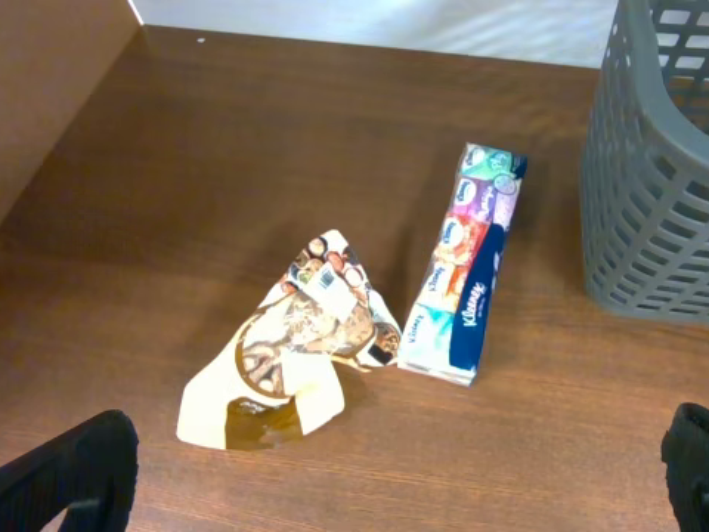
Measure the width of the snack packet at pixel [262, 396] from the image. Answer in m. about 0.117 m
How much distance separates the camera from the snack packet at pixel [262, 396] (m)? about 0.423 m
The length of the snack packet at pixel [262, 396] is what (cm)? about 19.3 cm
